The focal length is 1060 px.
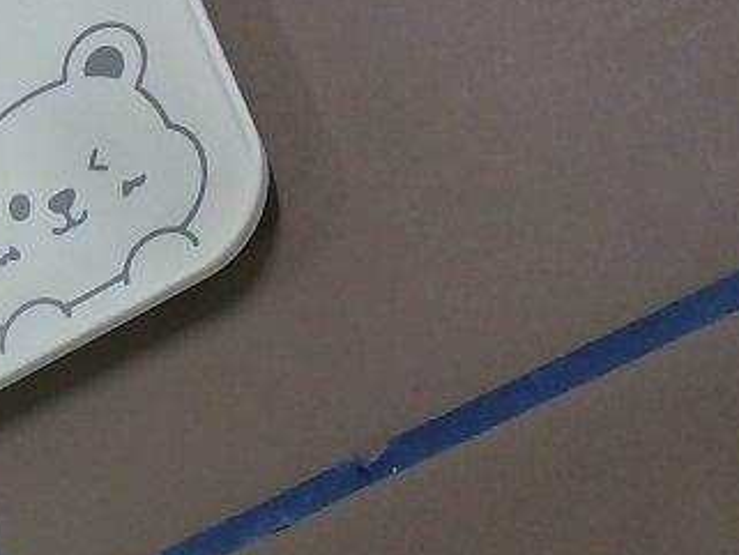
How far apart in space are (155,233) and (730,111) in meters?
0.179

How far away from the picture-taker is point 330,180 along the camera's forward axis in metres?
0.335

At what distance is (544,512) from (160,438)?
0.122m

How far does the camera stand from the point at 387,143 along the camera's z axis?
33.2 centimetres

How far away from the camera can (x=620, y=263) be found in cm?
30.2

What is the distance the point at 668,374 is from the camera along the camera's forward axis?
29.2 cm

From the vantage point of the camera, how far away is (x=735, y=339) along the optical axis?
0.289m

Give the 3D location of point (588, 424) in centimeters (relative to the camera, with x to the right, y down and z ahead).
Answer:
(6.1, 4.1, 29.5)

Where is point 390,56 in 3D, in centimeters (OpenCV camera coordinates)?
(0.6, -6.9, 33.8)

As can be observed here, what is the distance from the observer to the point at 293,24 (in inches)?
13.80

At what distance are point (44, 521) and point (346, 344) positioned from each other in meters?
0.115

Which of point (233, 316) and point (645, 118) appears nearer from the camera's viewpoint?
point (645, 118)

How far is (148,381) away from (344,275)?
72 millimetres

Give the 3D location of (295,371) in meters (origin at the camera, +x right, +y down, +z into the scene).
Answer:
(-0.023, 0.029, 0.324)

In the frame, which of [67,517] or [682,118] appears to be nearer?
[682,118]

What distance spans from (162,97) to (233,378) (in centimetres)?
9.8

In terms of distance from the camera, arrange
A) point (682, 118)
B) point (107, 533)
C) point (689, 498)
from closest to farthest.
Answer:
point (689, 498), point (682, 118), point (107, 533)

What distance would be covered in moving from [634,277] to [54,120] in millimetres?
202

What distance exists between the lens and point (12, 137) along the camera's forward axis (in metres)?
0.373

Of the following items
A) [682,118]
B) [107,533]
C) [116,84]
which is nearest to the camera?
[682,118]

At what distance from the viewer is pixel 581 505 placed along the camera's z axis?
0.291m

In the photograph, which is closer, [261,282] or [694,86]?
[694,86]

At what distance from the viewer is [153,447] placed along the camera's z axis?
333 millimetres
